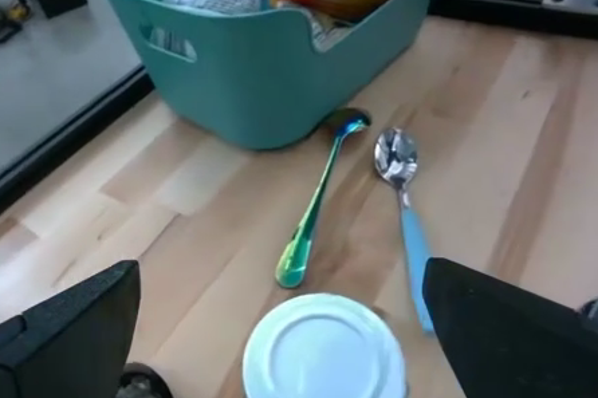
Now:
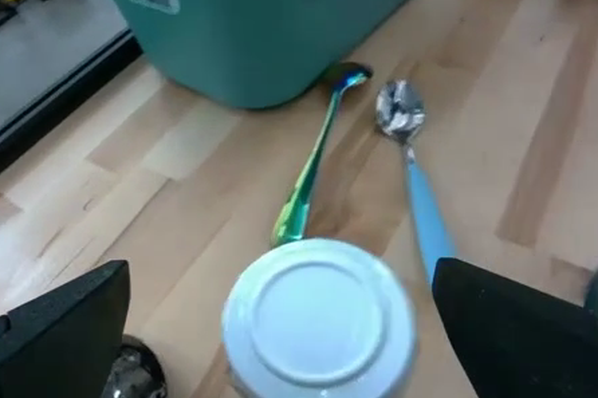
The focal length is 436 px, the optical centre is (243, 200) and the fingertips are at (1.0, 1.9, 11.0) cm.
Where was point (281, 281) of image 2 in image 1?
[293, 331]
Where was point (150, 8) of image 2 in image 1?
[168, 55]
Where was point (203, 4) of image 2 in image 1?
[218, 57]
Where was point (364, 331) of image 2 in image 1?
[364, 377]
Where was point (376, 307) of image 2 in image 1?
[375, 356]
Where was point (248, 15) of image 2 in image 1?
[259, 69]
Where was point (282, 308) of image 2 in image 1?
[295, 355]
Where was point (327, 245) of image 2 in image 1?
[333, 300]
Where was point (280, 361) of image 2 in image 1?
out of view
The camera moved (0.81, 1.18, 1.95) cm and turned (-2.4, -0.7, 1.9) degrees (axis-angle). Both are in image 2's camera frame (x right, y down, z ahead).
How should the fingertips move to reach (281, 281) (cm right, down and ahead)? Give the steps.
Same point in image 1: (293, 331)
Lens distortion: small
Corrected for the turn = (293, 331) rotated by (2.4, 0.7, -1.9) degrees = (302, 310)
Shift in y = 310 − 281 = 29 px
Pixels from centre = 310 − 200 = 110 px
Depth = (focal length × move down − pixels from centre × move ahead) / shift = (436 × 1.18 − 110 × 1.95) / 29 = (514.48 − 214.5) / 29 = 299.98 / 29 = 10.3 cm
Right of the camera = (x − centre x) × depth / focal length = (281 − 243) × 10.3 / 436 = 0.9 cm
Down from the camera = (y − centre y) × depth / focal length = (281 − 200) × 10.3 / 436 = 1.9 cm
From the fingertips = (right, down, depth) − fingertips = (0.9, 1.9, 10.3) − (1.0, 1.9, 11.0) = (-0.1, 0.0, -0.7) cm
Between the fingers? yes
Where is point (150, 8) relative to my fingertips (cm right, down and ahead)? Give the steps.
Same point in image 1: (168, 55)
Lens distortion: small
Corrected for the turn = (168, 55) rotated by (2.4, 0.7, -1.9) degrees = (167, 37)
Shift in y = 37 − 8 = 29 px
Pixels from centre = 37 − 200 = -163 px
Depth = (focal length × move down − pixels from centre × move ahead) / shift = (436 × 1.18 − (-163) × 1.95) / 29 = (514.48 − (-317.85)) / 29 = 832.33 / 29 = 28.7 cm
Right of the camera = (x − centre x) × depth / focal length = (150 − 243) × 28.7 / 436 = -6.1 cm
Down from the camera = (y − centre y) × depth / focal length = (8 − 200) × 28.7 / 436 = -12.6 cm
From the fingertips = (right, down, depth) − fingertips = (-6.1, -12.6, 28.7) − (1.0, 1.9, 11.0) = (-7.1, -14.5, 17.7) cm
Between the fingers? no
